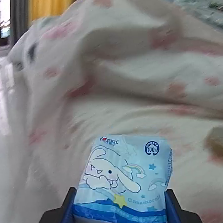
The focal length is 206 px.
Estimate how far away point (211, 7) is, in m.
1.88
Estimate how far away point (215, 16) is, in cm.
174.9
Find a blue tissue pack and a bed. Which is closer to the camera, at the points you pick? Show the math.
Blue tissue pack: pixel (125, 187), depth ~ 11.7 cm
Bed: pixel (189, 134), depth ~ 26.0 cm
Comparison: 11.7 < 26.0
Closer: blue tissue pack
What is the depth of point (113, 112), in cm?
29.0
